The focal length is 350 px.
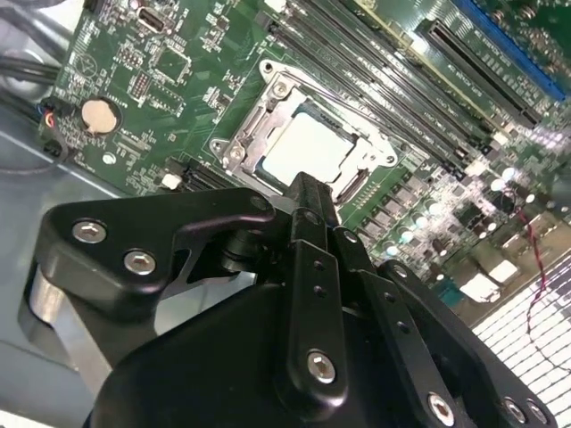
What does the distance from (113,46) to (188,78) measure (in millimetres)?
43

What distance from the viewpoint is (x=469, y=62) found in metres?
0.19

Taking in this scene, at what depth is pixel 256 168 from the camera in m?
0.22

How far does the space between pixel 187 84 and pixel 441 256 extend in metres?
0.21

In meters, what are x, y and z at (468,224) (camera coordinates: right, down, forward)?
(0.126, 0.008, 0.239)

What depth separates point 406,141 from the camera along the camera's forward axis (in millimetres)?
221

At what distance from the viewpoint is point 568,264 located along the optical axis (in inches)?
8.46

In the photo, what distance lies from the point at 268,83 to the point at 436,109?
101 mm

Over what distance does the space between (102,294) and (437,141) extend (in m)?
0.21

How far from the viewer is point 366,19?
187 millimetres

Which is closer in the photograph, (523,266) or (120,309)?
(120,309)

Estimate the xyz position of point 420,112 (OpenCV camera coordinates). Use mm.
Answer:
(82, -60, 211)

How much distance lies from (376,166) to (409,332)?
157 millimetres

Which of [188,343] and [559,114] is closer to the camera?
[188,343]

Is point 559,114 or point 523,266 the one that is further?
point 523,266

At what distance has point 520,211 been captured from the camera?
225 mm

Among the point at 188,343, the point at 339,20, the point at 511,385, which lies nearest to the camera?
the point at 188,343

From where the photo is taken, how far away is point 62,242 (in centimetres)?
6.5

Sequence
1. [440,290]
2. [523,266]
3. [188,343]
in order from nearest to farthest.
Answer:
[188,343] → [523,266] → [440,290]

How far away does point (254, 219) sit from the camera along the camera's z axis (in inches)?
4.12

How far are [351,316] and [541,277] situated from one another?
0.20 metres

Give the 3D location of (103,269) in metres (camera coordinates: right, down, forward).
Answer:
(-0.033, 0.011, 0.065)

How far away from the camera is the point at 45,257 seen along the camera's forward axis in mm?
67
